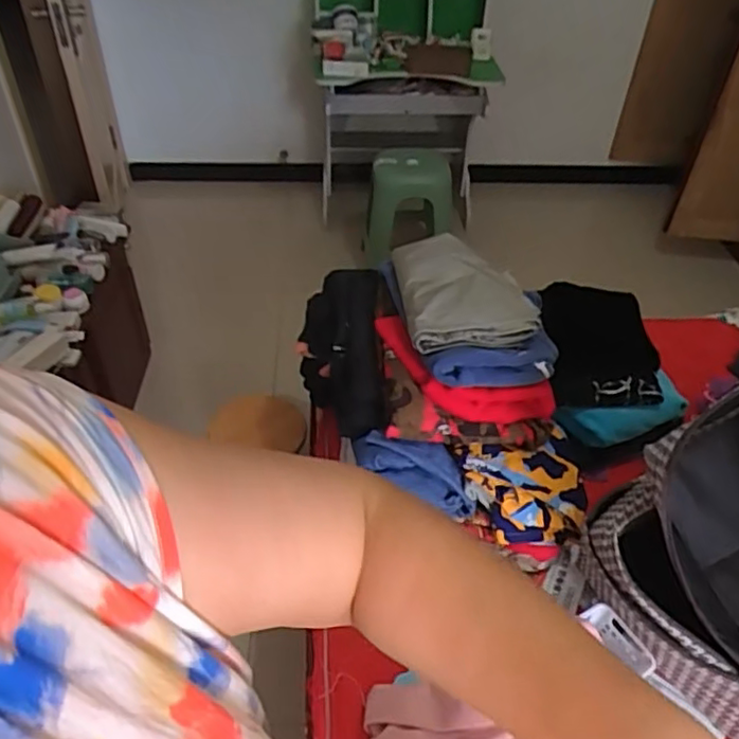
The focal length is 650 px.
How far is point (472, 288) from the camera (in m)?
1.31
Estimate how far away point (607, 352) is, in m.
1.38
